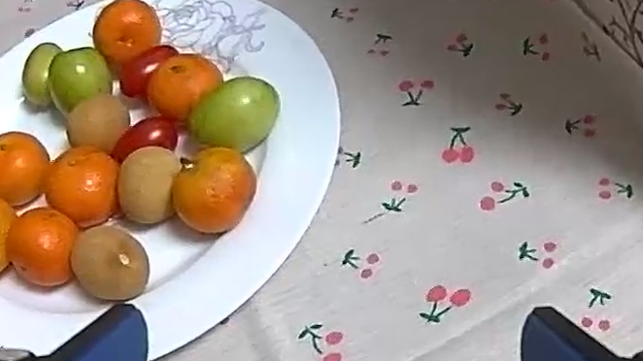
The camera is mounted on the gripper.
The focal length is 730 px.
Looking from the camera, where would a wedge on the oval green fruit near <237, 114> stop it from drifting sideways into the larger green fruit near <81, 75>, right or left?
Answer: Left
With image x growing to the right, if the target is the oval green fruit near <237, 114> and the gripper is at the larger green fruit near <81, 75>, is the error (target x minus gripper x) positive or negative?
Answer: Positive
